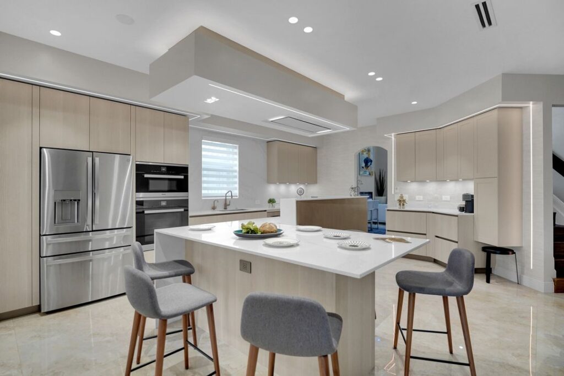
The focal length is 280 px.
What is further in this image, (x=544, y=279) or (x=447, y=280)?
(x=544, y=279)

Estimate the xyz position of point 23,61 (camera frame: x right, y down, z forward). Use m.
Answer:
(-2.48, -1.21, 2.72)

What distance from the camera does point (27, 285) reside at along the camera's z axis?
2.90 meters

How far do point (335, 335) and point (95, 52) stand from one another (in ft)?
11.4

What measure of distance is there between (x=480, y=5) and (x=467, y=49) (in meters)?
0.80

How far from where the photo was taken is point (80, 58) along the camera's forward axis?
9.95 feet

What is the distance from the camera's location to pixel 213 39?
95.3 inches

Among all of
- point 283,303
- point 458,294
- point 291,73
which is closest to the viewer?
point 283,303

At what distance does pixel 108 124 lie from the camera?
134 inches

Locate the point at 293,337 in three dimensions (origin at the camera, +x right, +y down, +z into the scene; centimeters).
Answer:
(5, 60, 113)

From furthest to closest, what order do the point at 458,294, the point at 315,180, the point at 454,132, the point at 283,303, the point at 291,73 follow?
the point at 315,180 → the point at 454,132 → the point at 291,73 → the point at 458,294 → the point at 283,303

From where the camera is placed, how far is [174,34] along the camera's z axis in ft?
8.59

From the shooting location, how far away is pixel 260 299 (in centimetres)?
115

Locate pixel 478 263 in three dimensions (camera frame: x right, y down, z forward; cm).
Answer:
(303, 117, 435)

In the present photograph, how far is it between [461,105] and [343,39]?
2.74 meters

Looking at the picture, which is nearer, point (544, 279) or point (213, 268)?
point (213, 268)

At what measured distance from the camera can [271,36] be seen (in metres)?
2.66

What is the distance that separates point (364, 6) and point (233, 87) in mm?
1245

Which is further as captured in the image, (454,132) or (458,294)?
(454,132)

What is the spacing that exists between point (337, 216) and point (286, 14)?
2.77 m

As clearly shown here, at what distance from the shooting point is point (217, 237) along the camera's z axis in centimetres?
220

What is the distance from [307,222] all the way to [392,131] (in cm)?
313

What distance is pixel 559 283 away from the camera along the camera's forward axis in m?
3.54
